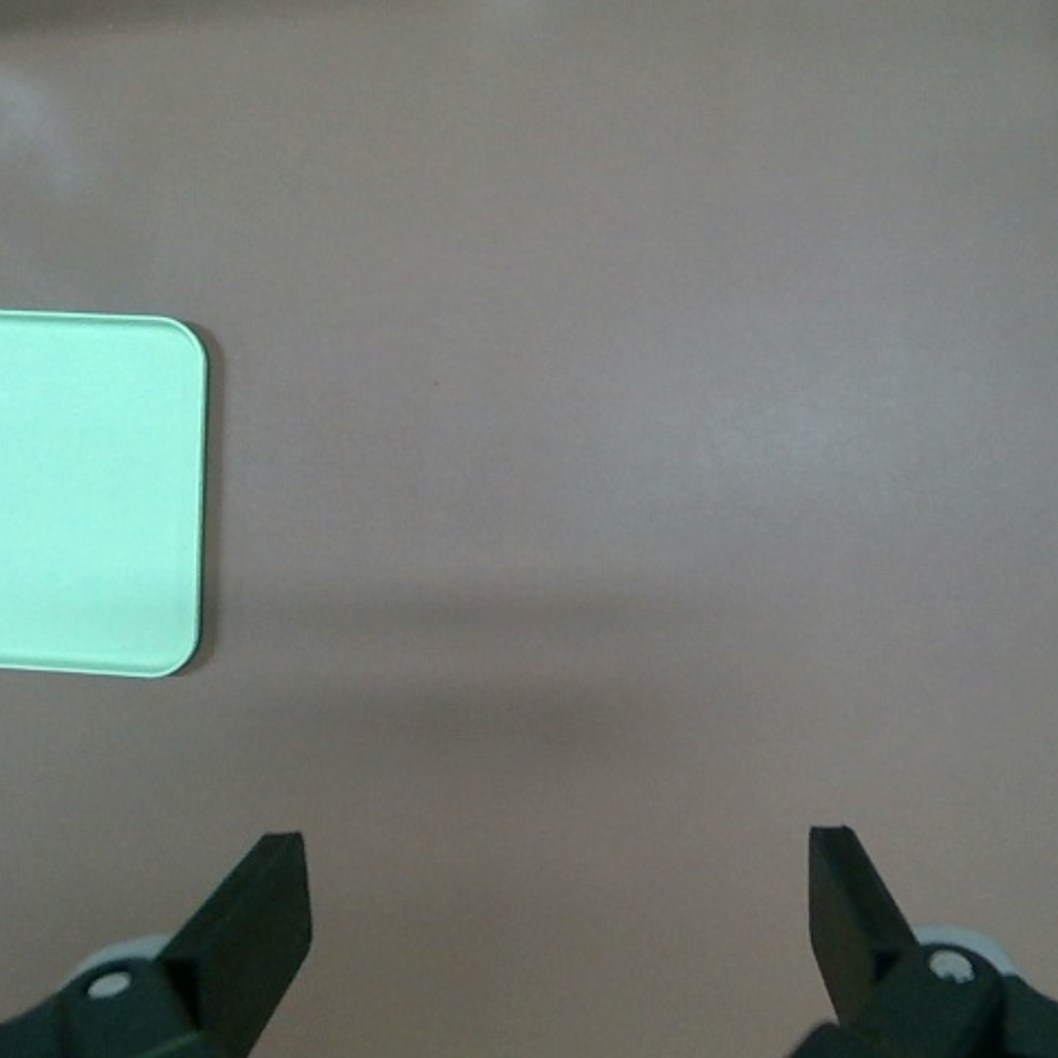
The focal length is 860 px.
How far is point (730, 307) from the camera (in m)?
0.605
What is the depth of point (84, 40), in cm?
62.1
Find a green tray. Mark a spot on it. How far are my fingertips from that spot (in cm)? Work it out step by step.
Where the fingertips would meet: pixel (559, 843), depth: about 16.4 cm
Green tray: pixel (54, 428), depth: about 63.0 cm
Forward = object depth - fingertip depth = 63.0 - 16.4 = 46.6 cm
Right of the fingertips: about -40.8 cm
Down from the fingertips: about -13.7 cm
Distance = sqrt(forward^2 + right^2 + down^2) = sqrt(46.6^2 + (-40.8)^2 + (-13.7)^2) = 63.4 cm
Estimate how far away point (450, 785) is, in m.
0.628
